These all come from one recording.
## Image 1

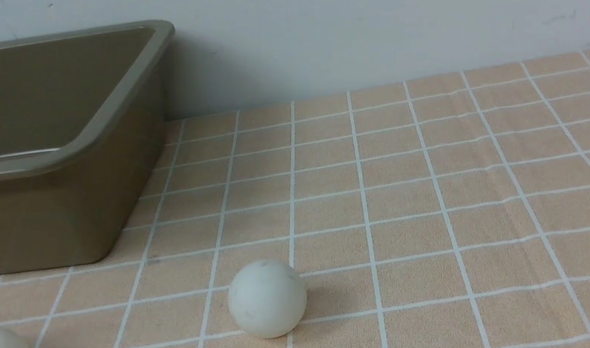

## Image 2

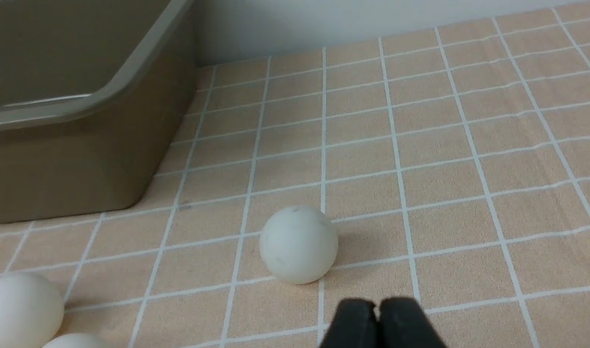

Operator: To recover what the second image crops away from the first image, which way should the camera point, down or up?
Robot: up
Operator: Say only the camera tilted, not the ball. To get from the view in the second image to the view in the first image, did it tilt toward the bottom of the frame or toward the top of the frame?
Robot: toward the top of the frame
